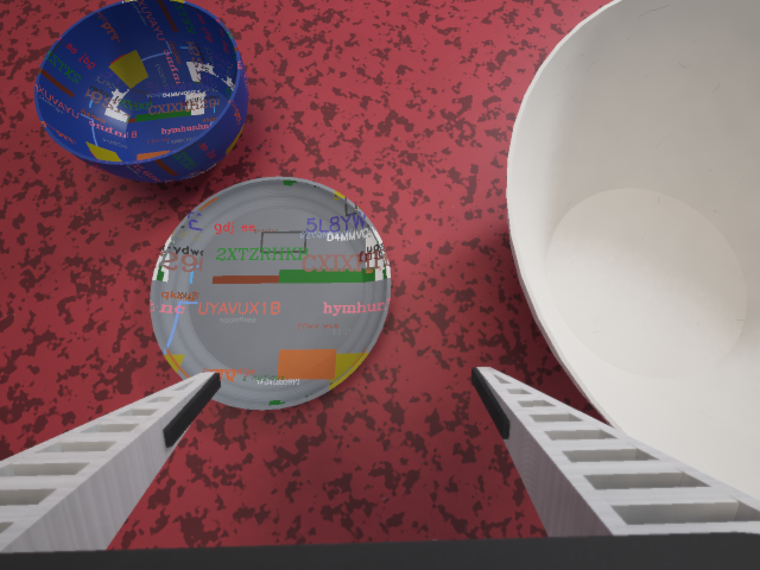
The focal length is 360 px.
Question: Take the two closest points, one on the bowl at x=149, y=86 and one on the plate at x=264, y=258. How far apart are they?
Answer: 1.4 cm

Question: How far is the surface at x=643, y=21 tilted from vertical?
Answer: 23 deg

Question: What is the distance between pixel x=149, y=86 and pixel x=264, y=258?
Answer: 14.5 cm

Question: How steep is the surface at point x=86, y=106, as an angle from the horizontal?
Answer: 65 deg

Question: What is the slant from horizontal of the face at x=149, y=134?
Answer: 0 deg

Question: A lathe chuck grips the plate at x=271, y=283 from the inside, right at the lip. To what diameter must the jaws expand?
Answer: 13.1 cm

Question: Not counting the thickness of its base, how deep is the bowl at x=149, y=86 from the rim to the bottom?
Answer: 4.2 cm

